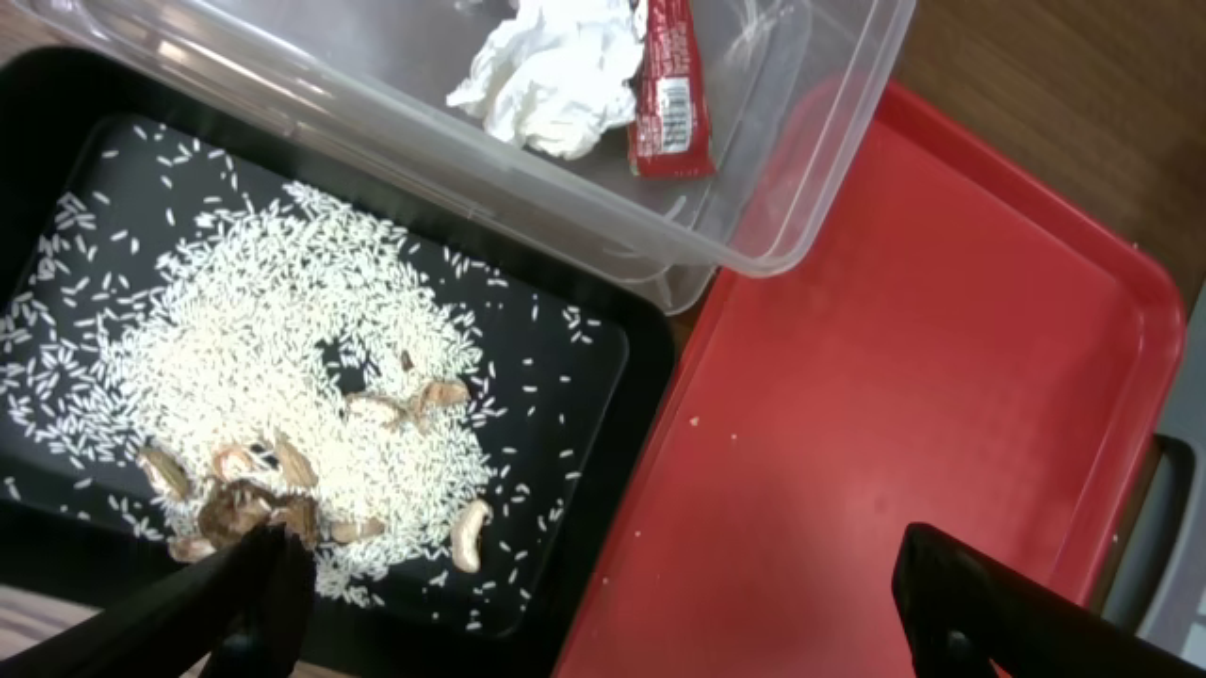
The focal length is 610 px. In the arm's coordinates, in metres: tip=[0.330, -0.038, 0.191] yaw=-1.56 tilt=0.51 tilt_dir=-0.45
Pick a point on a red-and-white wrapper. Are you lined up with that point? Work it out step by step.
Red-and-white wrapper: at (671, 129)
Going straight down, the gripper lands at: (500, 412)
Error right in the picture ≈ 0.074 m
Error up in the picture ≈ 0.131 m
Picture right, in the arm's axes = (cos(yaw), sin(yaw)) = (cos(-1.56), sin(-1.56)) = (0.011, -1.000)
Picture up, in the arm's axes = (-sin(yaw), cos(yaw)) = (1.000, 0.011)
Move = error right · picture right + error up · picture up = 0.074 · (0.011, -1.000) + 0.131 · (1.000, 0.011) = (0.132, -0.073) m
New position = tip + move = (0.330, -0.038) + (0.132, -0.073) = (0.462, -0.111) m
Length of the move = √(0.132² + (-0.073)²) = 0.151 m
Lined up (within 0.02 m)? 0.151 ≥ 0.02, so no
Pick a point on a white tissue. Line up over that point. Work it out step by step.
White tissue: at (547, 87)
Going straight down, the gripper lands at: (500, 412)
Error right in the picture ≈ 0.017 m
Error up in the picture ≈ 0.142 m
Picture right, in the arm's axes = (cos(yaw), sin(yaw)) = (cos(-1.56), sin(-1.56)) = (0.011, -1.000)
Picture up, in the arm's axes = (-sin(yaw), cos(yaw)) = (1.000, 0.011)
Move = error right · picture right + error up · picture up = 0.017 · (0.011, -1.000) + 0.142 · (1.000, 0.011) = (0.142, -0.015) m
New position = tip + move = (0.330, -0.038) + (0.142, -0.015) = (0.472, -0.053) m
Length of the move = √(0.142² + (-0.015)²) = 0.143 m
Lined up to begin with (within 0.02 m)? 0.143 ≥ 0.02, so no
